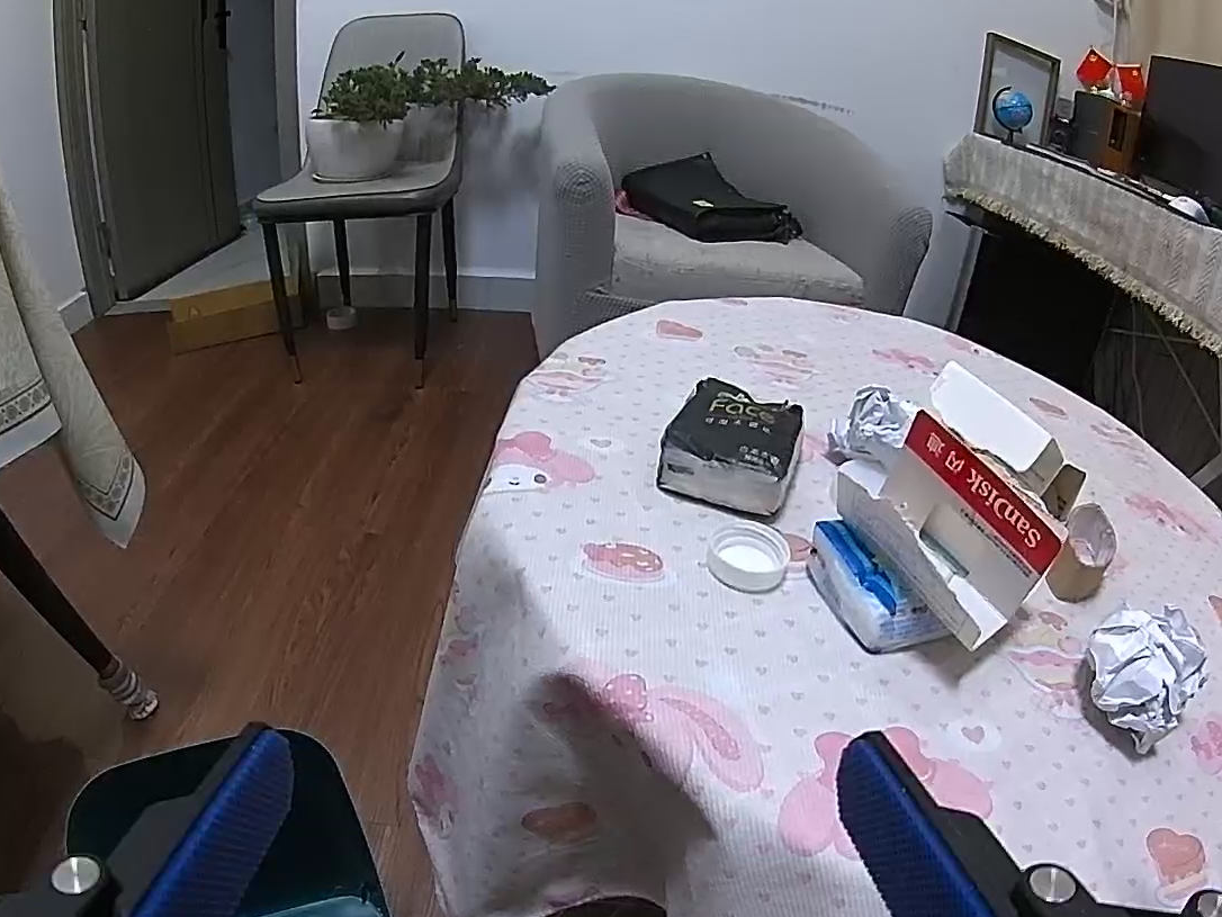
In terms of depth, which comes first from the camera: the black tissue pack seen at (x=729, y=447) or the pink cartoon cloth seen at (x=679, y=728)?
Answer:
Closer: the pink cartoon cloth
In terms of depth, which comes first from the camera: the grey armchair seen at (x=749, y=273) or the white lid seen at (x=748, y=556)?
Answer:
Closer: the white lid
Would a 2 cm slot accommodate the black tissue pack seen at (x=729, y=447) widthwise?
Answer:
no
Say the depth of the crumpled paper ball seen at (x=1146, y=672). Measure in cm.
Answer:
About 17.7 cm from the camera.
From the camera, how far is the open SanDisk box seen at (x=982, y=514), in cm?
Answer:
About 21.4 cm from the camera.
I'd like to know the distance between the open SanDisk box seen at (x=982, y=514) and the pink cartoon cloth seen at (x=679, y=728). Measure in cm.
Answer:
Close to 13.3 cm.
